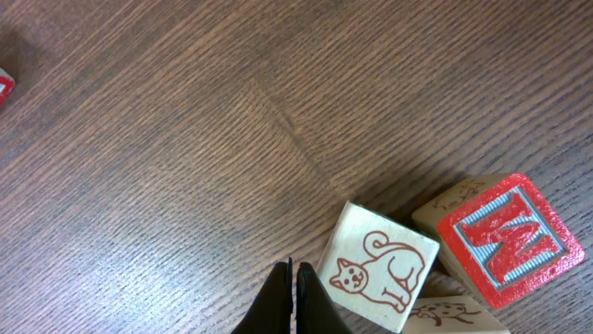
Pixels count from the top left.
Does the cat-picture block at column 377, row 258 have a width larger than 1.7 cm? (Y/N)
Y
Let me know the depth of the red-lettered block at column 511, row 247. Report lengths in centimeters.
8.6
